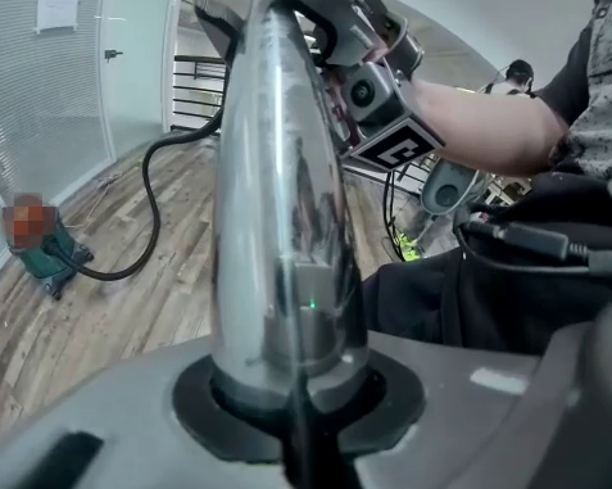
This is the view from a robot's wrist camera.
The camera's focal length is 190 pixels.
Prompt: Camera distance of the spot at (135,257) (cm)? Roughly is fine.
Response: 86 cm

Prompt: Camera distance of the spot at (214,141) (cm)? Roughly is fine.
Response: 205 cm

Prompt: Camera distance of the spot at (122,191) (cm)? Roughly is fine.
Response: 109 cm

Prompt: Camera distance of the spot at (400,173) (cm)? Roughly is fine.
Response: 265 cm

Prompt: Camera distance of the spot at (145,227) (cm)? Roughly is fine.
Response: 100 cm

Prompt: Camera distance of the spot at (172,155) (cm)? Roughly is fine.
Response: 160 cm

